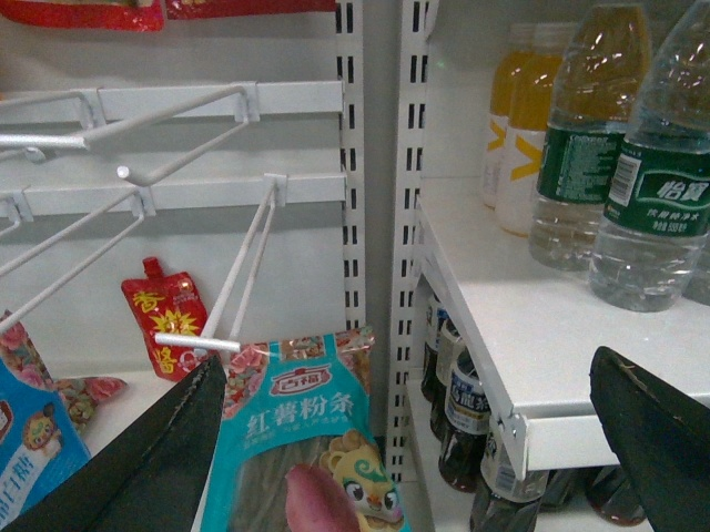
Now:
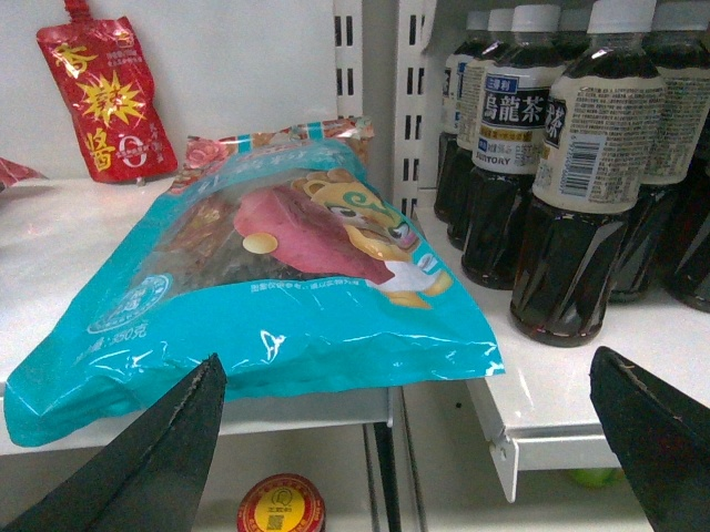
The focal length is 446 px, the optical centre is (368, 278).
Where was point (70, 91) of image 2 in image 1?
[144, 322]
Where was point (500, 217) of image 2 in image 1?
[466, 454]
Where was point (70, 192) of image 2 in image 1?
[143, 391]
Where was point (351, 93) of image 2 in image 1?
[357, 307]
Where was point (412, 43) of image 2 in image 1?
[404, 277]
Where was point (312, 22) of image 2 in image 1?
[327, 267]
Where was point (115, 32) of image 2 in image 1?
[179, 282]
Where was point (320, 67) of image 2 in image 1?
[333, 294]
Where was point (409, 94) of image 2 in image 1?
[402, 308]
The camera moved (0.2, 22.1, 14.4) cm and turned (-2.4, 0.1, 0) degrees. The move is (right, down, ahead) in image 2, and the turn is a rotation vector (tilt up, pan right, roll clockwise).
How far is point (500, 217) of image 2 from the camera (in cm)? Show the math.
Match in image 1: (466, 454)
Lens distortion: small
With the camera's turn undone = (466, 454) rotated by (2.4, -0.1, 0) degrees = (464, 433)
Shift in y = 433 - 217 = 216 px
Pixels from centre = 433 - 278 = 155 px
Depth = (focal length · move down - pixels from centre · move ahead) / shift = (446 · 22.1 - 155 · 14.4) / 216 = (9856.6 - 2232) / 216 = 7624.6 / 216 = 35.3 cm
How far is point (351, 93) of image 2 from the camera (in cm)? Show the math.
Match in image 1: (357, 307)
Lens distortion: small
With the camera's turn undone = (357, 307) rotated by (2.4, -0.1, 0) degrees = (356, 288)
Shift in y = 288 - 93 = 195 px
Pixels from centre = 288 - 278 = 10 px
Depth = (focal length · move down - pixels from centre · move ahead) / shift = (446 · 22.1 - 10 · 14.4) / 195 = (9856.6 - 144) / 195 = 9712.6 / 195 = 49.8 cm
